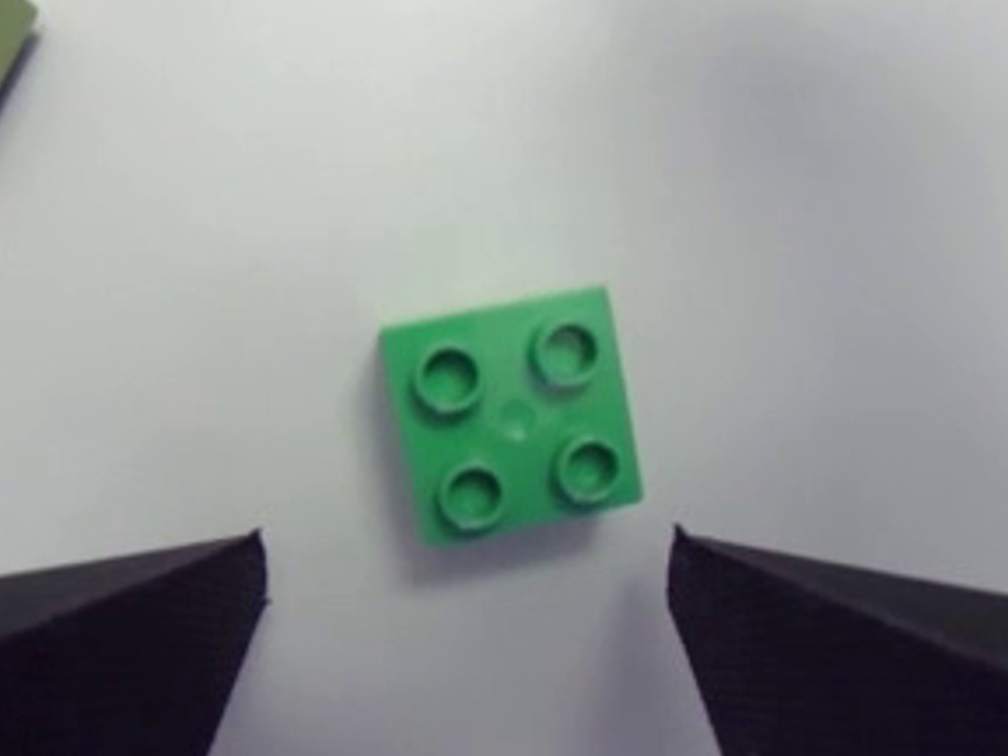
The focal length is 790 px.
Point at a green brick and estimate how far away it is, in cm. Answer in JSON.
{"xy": [509, 393], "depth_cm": 10.7}
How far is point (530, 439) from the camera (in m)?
0.107
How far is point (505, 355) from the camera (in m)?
0.106
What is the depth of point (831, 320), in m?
0.131
